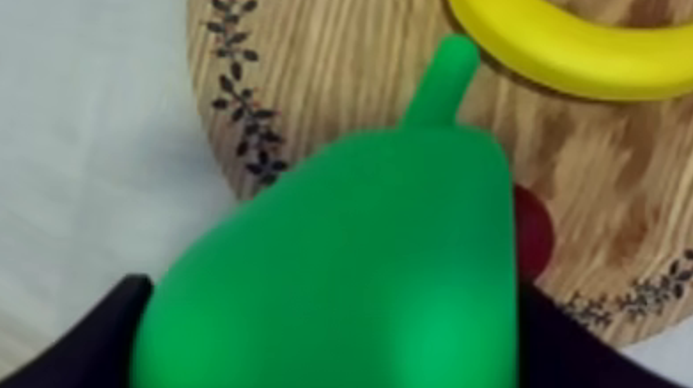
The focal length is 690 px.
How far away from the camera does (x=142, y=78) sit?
1.135ft

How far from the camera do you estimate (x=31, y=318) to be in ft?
1.277

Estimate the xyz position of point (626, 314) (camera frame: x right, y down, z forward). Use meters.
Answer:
(0.144, 0.062, 0.327)

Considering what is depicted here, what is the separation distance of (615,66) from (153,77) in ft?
0.747

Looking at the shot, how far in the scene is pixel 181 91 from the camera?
0.344 m

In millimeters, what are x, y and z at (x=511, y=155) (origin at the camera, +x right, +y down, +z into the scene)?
(80, -19, 327)

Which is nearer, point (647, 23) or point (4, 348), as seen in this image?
point (647, 23)

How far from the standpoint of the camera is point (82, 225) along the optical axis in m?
0.370

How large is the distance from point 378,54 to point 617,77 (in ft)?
0.372

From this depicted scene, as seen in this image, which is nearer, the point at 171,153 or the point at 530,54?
the point at 530,54

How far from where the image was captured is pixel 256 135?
332 millimetres

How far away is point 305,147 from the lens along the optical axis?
332mm

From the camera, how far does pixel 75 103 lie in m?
0.355

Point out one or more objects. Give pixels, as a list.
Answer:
- pear (337, 312)

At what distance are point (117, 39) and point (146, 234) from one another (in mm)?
107

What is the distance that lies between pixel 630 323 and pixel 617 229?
0.050m

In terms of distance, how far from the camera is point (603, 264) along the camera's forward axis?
0.327m

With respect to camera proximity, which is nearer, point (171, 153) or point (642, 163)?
point (642, 163)
